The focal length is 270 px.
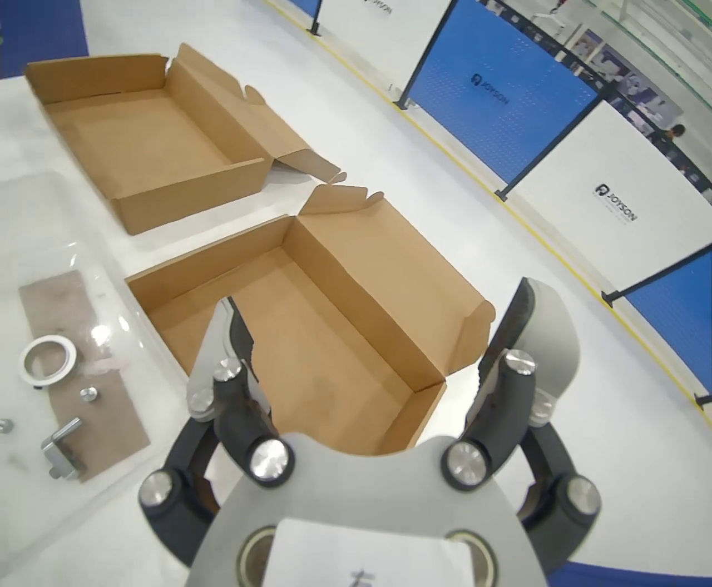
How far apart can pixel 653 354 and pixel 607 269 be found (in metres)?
0.96

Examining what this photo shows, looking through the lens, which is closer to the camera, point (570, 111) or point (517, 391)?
point (517, 391)

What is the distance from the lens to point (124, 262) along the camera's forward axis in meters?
0.30

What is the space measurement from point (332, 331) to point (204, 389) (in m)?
0.30

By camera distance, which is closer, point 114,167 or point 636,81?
point 114,167

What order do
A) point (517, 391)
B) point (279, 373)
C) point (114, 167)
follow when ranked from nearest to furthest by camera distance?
point (517, 391) < point (279, 373) < point (114, 167)

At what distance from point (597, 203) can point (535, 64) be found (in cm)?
130.6

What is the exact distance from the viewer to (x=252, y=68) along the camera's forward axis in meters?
2.11

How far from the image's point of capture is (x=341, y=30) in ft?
9.64

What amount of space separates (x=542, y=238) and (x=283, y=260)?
3050 millimetres

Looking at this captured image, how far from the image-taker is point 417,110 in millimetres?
2976

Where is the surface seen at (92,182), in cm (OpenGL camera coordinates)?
(-38.6, 13.7, -33.1)

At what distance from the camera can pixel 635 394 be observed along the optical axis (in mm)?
2012

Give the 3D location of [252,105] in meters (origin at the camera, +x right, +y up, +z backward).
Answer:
(-0.304, 0.464, -0.671)

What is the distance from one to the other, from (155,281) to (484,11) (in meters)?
3.18

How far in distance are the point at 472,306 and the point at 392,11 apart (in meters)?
3.41

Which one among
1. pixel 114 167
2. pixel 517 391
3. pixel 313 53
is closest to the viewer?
pixel 517 391

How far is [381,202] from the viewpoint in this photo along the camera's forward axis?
574mm

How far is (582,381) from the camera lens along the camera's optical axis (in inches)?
70.68

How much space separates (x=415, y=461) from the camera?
59 millimetres

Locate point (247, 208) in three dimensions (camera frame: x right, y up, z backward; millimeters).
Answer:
(-199, 121, -432)

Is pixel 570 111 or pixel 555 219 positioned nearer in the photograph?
pixel 570 111

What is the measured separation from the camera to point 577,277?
263.2 cm
